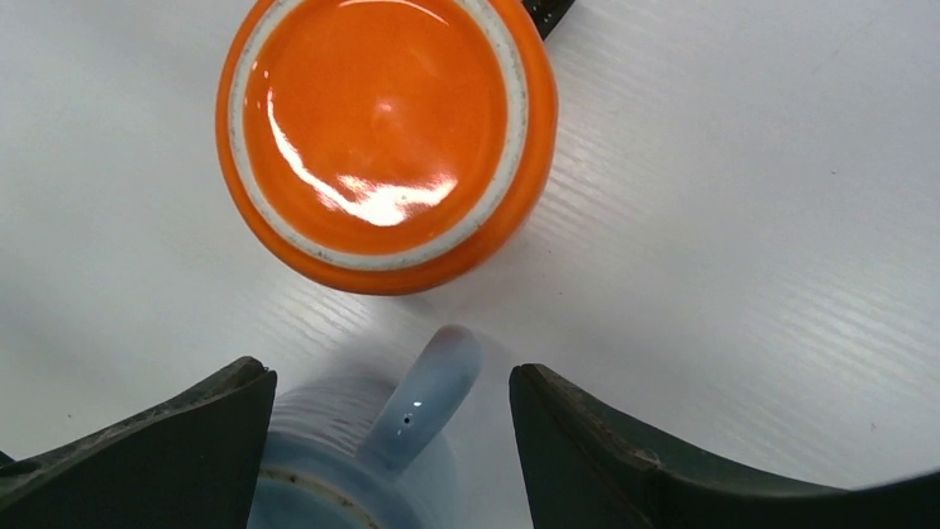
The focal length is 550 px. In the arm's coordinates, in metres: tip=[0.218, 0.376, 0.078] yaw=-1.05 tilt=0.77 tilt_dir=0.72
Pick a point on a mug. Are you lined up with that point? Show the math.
Mug: at (351, 528)
Going straight down, the gripper lands at: (424, 328)
Offset right in the image ~ -0.003 m
Offset up in the image ~ -0.029 m
Image right, in the arm's axes = (cos(yaw), sin(yaw)) = (cos(-1.05), sin(-1.05)) = (0.498, -0.867)
Image up, in the arm's axes = (-sin(yaw), cos(yaw)) = (0.867, 0.498)
Move = offset right * image right + offset up * image up = -0.003 * (0.498, -0.867) + (-0.029) * (0.867, 0.498) = (-0.027, -0.012) m
New position = tip + move = (0.218, 0.376) + (-0.027, -0.012) = (0.191, 0.364) m
Length of the move = sqrt((-0.027)**2 + (-0.012)**2) = 0.030 m
Lined up (within 0.02 m)? 0.030 >= 0.02, so no
